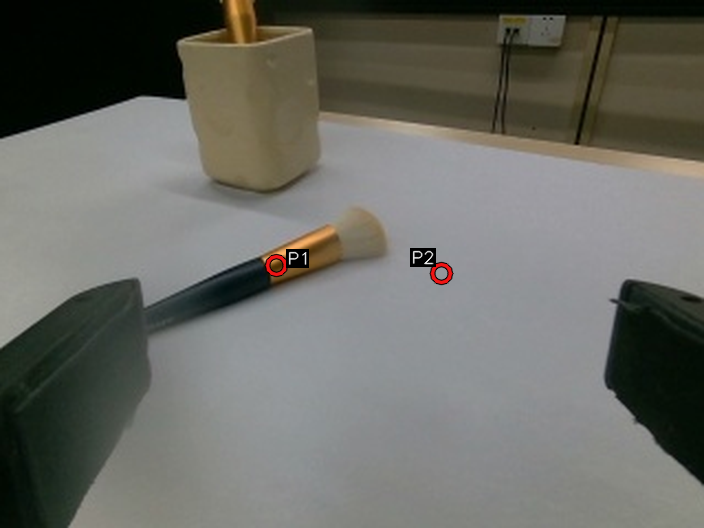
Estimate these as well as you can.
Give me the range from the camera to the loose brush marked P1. The loose brush marked P1 lies at roughly 25.8 cm from the camera.
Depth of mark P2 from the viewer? Mark P2 has a depth from the camera of 27.0 cm.
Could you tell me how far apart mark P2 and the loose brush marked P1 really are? In the real scene, mark P2 and the loose brush marked P1 are separated by 9.2 cm, point to point.
